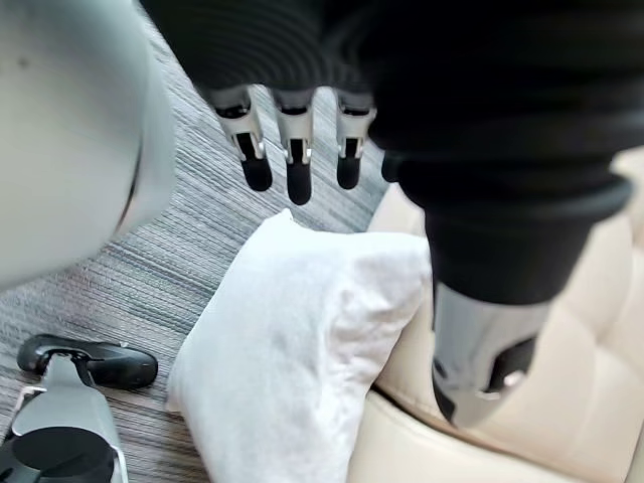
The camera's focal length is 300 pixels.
i need the depth for the surface at column 132, row 84 13.6 centimetres
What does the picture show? A black and silver robotic hand hovers over a white pillow leaning on a cream tufted seat, with a grey streaked floor beside it.
Compared with the surface at column 2, row 273, is the white cushion @ column 292, row 352 closer to the camera? no
Tell me the distance from the viewpoint to the surface at column 69, row 104. 11.4 centimetres
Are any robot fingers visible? Yes, several are.
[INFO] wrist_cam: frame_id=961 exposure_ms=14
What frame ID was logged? Frame ID 961
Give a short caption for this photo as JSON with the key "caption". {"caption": "A robot hand above a pillow on a couch"}
